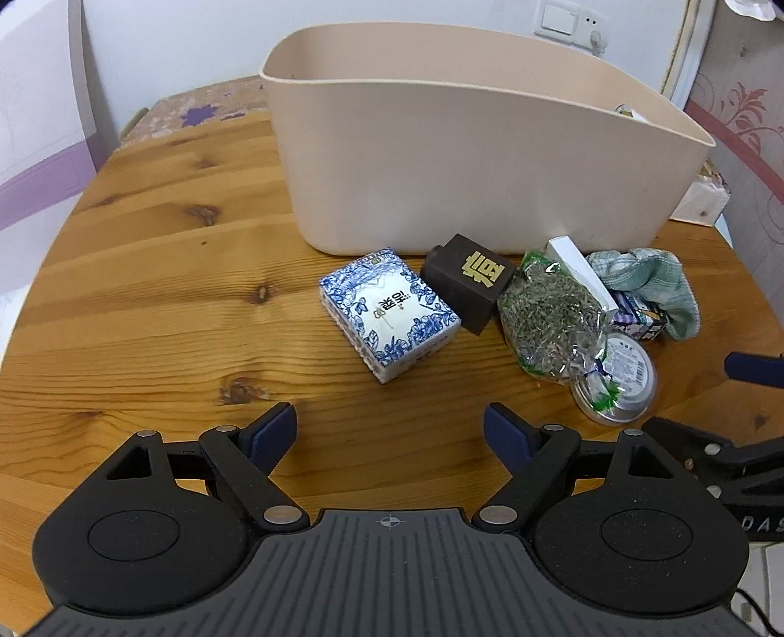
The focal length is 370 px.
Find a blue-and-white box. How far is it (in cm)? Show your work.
Pixel: (390, 311)
Edges: (347, 337), (423, 282)
Size in the image = sqrt((423 - 347)^2 + (337 - 282)^2) = 94 px
Actual size ≈ 4.8 cm
Distance = focal length * actual size / size in the image = 370 * 4.8 / 94 = 18.9 cm
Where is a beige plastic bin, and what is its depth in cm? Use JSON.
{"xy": [466, 157], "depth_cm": 15.5}
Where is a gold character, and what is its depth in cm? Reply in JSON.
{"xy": [468, 280], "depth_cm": 17.8}
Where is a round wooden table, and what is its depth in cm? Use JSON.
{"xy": [162, 275], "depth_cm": 21.7}
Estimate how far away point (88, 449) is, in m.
0.14
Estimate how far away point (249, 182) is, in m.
0.28
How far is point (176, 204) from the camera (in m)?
0.26
